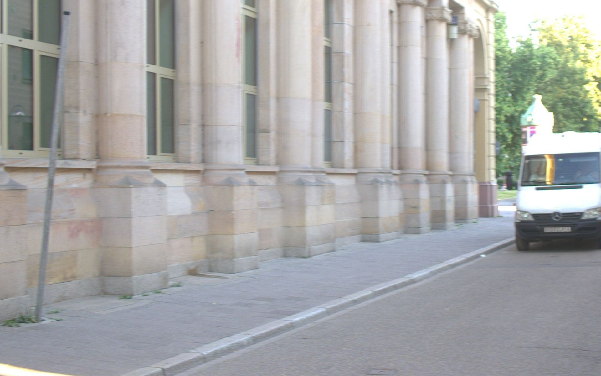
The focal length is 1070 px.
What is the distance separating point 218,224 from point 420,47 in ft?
38.8

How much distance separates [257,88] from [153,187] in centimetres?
542

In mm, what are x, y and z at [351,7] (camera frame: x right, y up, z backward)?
(1111, 3625, -22250)

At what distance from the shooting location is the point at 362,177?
889 inches

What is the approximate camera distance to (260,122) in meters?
18.4

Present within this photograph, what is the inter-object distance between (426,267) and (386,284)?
2935 mm

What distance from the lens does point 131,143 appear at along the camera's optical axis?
42.4 ft

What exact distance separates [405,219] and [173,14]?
9.69m

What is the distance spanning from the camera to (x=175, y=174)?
14.7m

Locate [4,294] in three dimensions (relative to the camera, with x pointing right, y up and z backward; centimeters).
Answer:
(-281, -105, -1024)

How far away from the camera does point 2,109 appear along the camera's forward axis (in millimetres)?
10425

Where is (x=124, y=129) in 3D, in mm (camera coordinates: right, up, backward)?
(-2100, 658, -12914)

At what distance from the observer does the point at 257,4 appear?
60.5 ft

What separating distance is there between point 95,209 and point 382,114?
440 inches

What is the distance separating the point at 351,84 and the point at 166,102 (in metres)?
7.86

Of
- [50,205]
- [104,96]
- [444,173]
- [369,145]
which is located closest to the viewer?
[50,205]

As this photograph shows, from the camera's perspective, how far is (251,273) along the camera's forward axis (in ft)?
51.6

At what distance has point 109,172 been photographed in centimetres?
1291

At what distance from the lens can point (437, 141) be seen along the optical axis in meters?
28.8

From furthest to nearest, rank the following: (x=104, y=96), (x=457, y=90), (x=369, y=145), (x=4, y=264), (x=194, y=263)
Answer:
(x=457, y=90) > (x=369, y=145) > (x=194, y=263) > (x=104, y=96) > (x=4, y=264)

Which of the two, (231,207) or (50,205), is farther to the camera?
(231,207)

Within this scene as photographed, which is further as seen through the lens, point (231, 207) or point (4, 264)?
point (231, 207)
